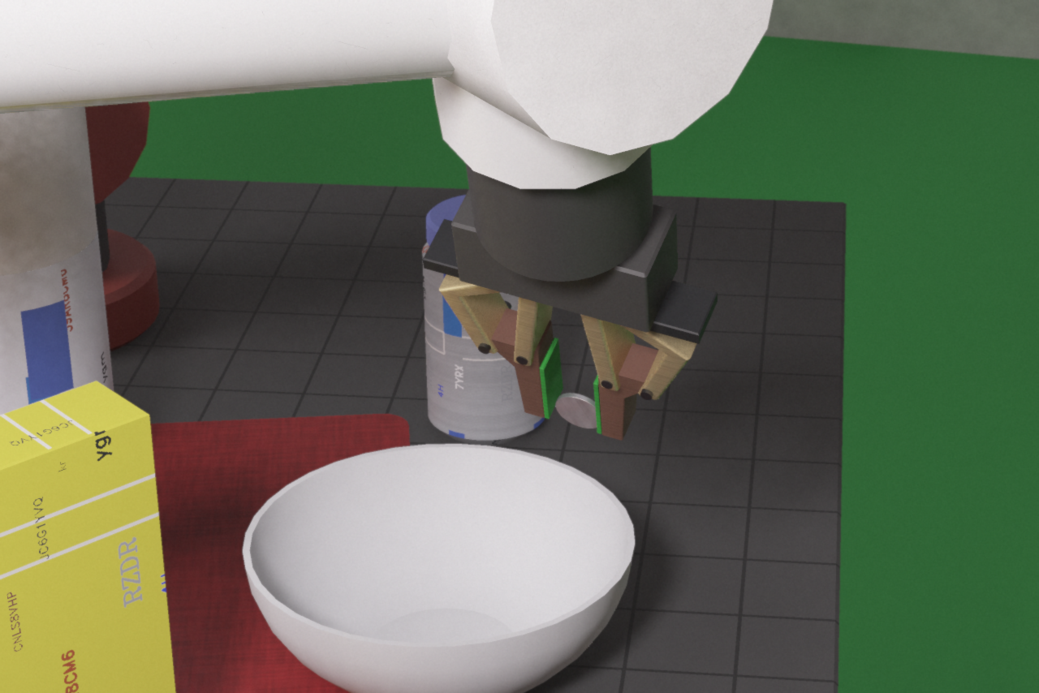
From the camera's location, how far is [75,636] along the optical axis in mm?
910

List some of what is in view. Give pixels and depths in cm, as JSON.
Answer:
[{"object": "coin", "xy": [577, 410], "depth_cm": 90.9}]

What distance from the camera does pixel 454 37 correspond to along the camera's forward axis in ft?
2.218

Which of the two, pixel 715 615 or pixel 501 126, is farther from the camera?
pixel 715 615

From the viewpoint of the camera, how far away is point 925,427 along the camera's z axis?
3181mm

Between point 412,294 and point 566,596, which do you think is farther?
point 412,294

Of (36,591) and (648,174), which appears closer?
(648,174)

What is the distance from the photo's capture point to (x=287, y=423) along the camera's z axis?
1266 millimetres

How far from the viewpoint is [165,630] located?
939 millimetres

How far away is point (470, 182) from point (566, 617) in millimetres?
258

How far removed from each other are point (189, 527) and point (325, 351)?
197 millimetres

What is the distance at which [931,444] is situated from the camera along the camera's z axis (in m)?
3.139

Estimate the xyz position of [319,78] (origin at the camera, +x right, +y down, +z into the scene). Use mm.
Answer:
(-56, -75, 678)

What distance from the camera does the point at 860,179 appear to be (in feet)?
12.920

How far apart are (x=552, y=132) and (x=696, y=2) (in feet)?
0.186

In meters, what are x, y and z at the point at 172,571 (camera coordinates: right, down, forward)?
(-0.163, 0.106, 1.136)

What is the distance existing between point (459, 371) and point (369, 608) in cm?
17.0

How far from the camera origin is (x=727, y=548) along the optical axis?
3.769 ft
